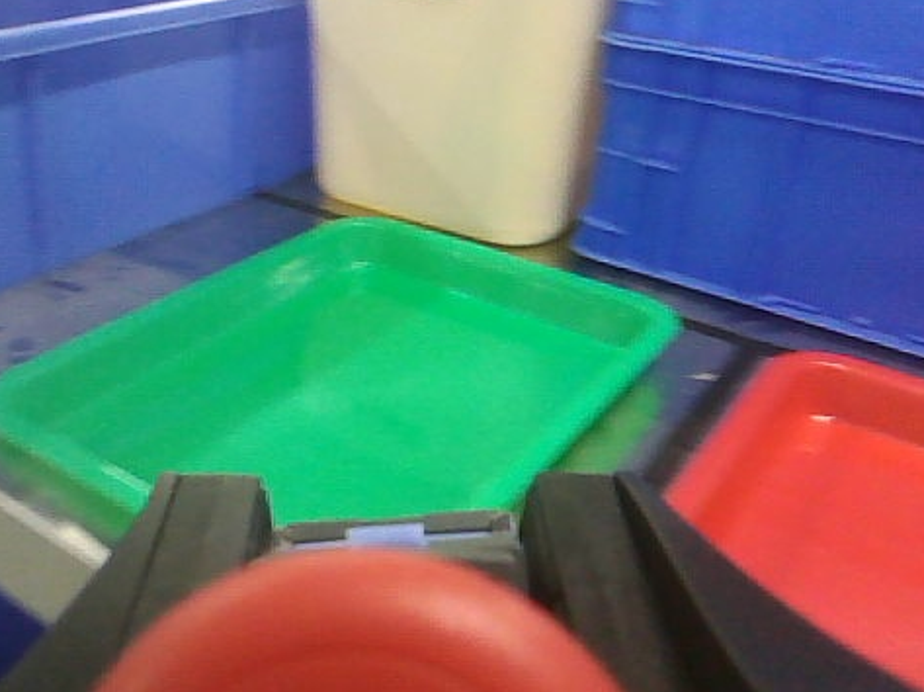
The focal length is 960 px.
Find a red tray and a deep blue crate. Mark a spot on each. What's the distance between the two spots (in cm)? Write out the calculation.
Red tray: at (856, 483), depth ≈ 48.0 cm
Deep blue crate: at (842, 202), depth ≈ 59.2 cm
Gap across the image ≈ 15.6 cm
Depth gap = 59.2 - 48.0 = 11.2 cm
Straight-line distance = √(gap across the image² + depth gap²) = √(15.6² + 11.2²) = 19.2 cm
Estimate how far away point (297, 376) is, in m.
0.553
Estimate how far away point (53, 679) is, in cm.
7.8
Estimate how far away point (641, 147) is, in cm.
65.3
